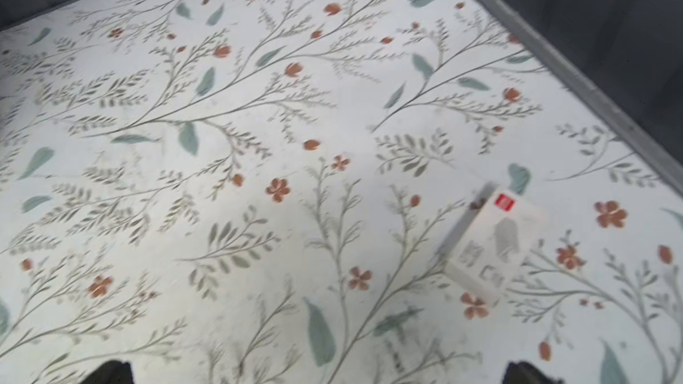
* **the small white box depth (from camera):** 8.0 in
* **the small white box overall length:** 2.3 in
